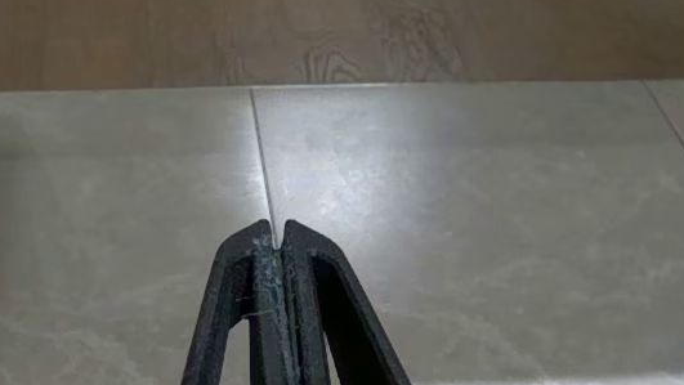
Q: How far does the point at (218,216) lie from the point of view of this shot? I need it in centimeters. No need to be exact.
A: Looks like 107 centimeters.
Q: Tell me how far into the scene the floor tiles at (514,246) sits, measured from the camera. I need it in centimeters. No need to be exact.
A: About 111 centimeters from the camera.
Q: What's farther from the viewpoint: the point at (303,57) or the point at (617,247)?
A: The point at (303,57), it's more distant.
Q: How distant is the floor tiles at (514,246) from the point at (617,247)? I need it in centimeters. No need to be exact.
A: Around 13 centimeters, point to point.
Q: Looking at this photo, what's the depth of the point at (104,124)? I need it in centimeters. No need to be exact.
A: Around 117 centimeters.
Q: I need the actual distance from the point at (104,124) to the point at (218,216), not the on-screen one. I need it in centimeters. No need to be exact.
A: That's roughly 24 centimeters.
